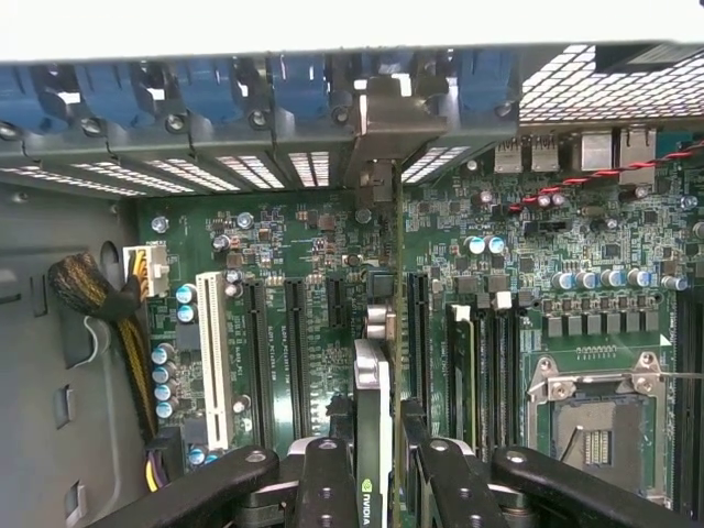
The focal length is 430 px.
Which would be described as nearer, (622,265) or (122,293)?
(122,293)

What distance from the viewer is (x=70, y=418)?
0.536 feet

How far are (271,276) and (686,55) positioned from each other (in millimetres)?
177

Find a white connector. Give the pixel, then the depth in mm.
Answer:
[215, 344], 207 mm

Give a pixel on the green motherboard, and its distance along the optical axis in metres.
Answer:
(298, 231), 0.217 metres

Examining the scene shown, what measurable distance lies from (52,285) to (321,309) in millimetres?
115

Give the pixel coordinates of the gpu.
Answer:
(373, 380)

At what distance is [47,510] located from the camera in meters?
0.150

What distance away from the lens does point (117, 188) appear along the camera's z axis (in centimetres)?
17.1

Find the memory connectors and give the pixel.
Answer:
(484, 364)

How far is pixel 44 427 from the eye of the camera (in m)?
0.150

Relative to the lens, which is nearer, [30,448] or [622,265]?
[30,448]

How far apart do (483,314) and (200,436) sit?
154 millimetres

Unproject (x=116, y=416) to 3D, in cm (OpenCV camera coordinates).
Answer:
(-10.7, 6.7, 19.5)

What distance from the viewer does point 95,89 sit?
9.2 centimetres

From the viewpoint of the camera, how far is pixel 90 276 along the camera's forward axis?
0.150 meters

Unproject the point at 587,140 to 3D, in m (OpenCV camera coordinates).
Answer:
(0.107, -0.058, 0.193)

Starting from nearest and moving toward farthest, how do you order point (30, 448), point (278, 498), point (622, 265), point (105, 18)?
point (105, 18) < point (278, 498) < point (30, 448) < point (622, 265)

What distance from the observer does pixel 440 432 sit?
22.6cm

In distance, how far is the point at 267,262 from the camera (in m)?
0.218

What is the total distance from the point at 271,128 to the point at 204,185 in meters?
0.080
